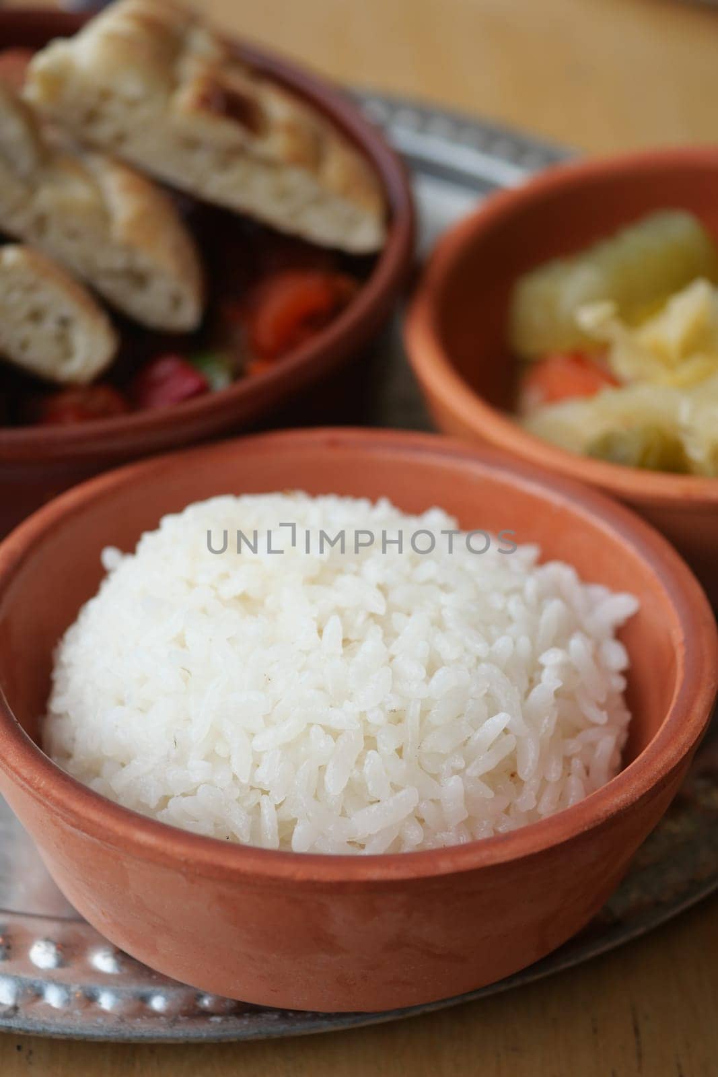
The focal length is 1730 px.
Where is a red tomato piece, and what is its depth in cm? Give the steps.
Pixel: (294, 308)
Endpoints: (249, 337), (349, 277)
Size in pixels = sqrt((349 - 249)**2 + (337 - 277)**2) = 117 px
True size ~ 2.7 cm
Depth = focal length * true size / size in pixels = 1730 * 2.7 / 117 = 39.9 cm
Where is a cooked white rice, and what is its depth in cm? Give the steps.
Pixel: (337, 683)
Endpoints: (57, 670), (621, 692)
Size in pixels = sqrt((621 - 57)**2 + (692 - 670)**2) = 564 px
True size ~ 10.2 cm
Depth = focal length * true size / size in pixels = 1730 * 10.2 / 564 = 31.3 cm
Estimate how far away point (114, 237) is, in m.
0.373
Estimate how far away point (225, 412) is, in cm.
37.1
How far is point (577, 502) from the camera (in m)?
0.351
